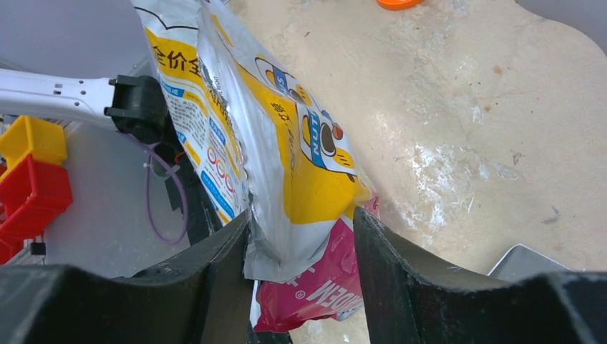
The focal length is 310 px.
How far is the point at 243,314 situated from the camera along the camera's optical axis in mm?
107

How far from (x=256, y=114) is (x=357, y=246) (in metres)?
0.071

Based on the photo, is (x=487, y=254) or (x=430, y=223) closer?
(x=487, y=254)

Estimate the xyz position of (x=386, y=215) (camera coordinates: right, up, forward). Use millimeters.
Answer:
(97, -49, 388)

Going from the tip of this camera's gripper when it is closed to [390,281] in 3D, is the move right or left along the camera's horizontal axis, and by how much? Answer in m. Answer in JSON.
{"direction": "right", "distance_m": 0.023}

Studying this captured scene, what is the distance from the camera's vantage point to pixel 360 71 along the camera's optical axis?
454mm

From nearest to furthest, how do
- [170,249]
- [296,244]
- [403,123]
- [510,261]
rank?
[296,244] → [510,261] → [403,123] → [170,249]

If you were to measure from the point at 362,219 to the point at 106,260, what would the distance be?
0.641 meters

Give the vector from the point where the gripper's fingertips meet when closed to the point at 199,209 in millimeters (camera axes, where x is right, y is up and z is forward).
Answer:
(-182, -29, 371)

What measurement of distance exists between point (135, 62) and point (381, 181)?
64.9 centimetres

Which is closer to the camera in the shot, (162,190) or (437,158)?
(437,158)

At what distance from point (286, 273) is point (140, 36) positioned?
732 mm

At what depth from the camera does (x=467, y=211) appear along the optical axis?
1.147 feet

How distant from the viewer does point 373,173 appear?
1.341 feet

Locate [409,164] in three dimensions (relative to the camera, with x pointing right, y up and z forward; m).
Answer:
(0.126, 0.015, 0.391)

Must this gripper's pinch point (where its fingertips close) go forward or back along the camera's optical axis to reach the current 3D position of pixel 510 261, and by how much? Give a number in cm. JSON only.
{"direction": "forward", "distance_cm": 15.1}

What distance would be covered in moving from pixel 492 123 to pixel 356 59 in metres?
0.209

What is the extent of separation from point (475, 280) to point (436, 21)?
1.459 ft

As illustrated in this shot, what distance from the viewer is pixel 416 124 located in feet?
1.307

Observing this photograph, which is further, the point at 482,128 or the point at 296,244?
the point at 482,128

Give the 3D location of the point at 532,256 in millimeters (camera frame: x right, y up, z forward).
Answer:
(211, -76, 291)

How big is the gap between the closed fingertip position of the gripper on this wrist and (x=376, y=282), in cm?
5.7

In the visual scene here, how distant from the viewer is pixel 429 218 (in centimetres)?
36.6

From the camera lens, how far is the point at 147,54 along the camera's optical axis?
2.313ft

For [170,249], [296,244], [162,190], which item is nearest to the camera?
[296,244]

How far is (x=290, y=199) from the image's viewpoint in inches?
5.73

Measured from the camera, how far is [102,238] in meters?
0.617
